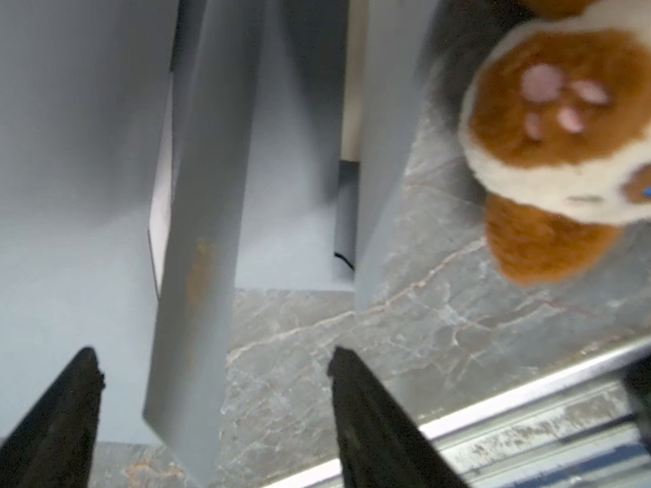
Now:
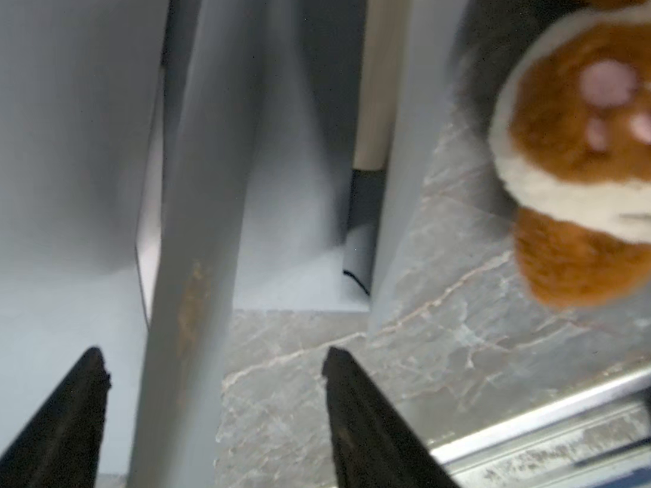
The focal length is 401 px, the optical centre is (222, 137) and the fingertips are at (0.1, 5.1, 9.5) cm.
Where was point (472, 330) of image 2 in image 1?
[455, 309]
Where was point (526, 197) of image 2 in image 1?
[491, 184]
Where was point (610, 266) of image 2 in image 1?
[566, 244]
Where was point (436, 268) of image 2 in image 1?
[419, 251]
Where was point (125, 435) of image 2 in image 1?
[137, 407]
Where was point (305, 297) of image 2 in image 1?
[300, 277]
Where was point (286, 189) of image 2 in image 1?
[281, 178]
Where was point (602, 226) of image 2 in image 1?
[557, 208]
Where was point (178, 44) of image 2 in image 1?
[185, 51]
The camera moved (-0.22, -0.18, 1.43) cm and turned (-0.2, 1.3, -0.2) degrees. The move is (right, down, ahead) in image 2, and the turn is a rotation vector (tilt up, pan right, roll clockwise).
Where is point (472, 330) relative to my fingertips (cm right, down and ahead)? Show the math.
Match in image 1: (455, 309)
Lens distortion: small
With the camera's turn undone = (455, 309) rotated by (0.2, -1.3, 0.2) degrees = (442, 306)
Disparity in x = 442 - 472 = -30 px
Pixels from centre = 442 - 222 = 220 px
Depth = (focal length × move right - pixels from centre × move ahead) / disparity = (401 × (-0.22) - 220 × 1.43) / (-30) = (-88.22 - 314.6) / (-30) = -402.82 / (-30) = 13.4 cm
Right of the camera ≈ 8.4 cm
Down from the camera ≈ 6.0 cm
Offset = (right, down, depth) - fingertips = (8.4, 6.0, 13.4) - (0.1, 5.1, 9.5) = (8.3, 0.9, 3.9) cm
Between the fingers? no
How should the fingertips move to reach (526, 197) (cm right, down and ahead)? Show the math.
Match in image 1: (491, 184)
Lens distortion: small
With the camera's turn undone = (491, 184) rotated by (0.2, -1.3, 0.2) degrees = (478, 183)
Disparity in x = 478 - 526 = -48 px
Pixels from centre = 478 - 222 = 256 px
Depth = (focal length × move right - pixels from centre × move ahead) / disparity = (401 × (-0.22) - 256 × 1.43) / (-48) = (-88.22 - 366.08) / (-48) = -454.3 / (-48) = 9.5 cm
Right of the camera = (x - centre x) × depth / focal length = (526 - 222) × 9.5 / 401 = 7.2 cm
Down from the camera = (y - centre y) × depth / focal length = (197 - 137) × 9.5 / 401 = 1.4 cm
Offset = (right, down, depth) - fingertips = (7.2, 1.4, 9.5) - (0.1, 5.1, 9.5) = (7.1, -3.7, 0.0) cm
Between the fingers? no
